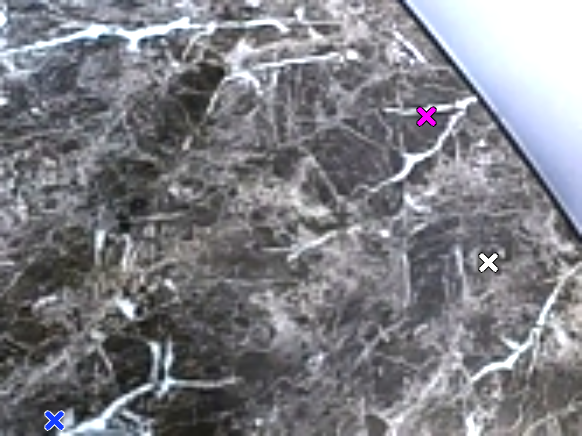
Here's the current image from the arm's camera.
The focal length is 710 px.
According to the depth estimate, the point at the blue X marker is 34.3 cm from the camera.
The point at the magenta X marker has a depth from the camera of 58.4 cm.
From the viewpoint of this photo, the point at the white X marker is 53.6 cm away.
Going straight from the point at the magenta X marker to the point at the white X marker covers 13.3 cm.
